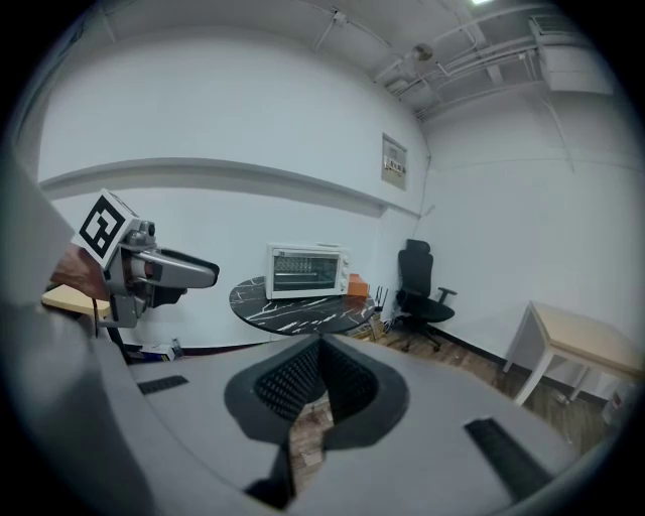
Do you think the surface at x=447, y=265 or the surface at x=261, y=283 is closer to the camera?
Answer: The surface at x=261, y=283, it seems.
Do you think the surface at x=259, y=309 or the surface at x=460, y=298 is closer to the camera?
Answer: The surface at x=259, y=309, it seems.
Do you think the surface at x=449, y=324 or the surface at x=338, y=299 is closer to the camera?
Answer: The surface at x=338, y=299, it seems.
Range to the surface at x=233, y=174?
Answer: Roughly 0.893m.
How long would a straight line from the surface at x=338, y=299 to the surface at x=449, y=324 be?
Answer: The distance is about 1.674m.
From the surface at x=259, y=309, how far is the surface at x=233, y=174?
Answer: roughly 0.937m
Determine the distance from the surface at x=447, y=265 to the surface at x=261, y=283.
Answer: Close to 1.957m.
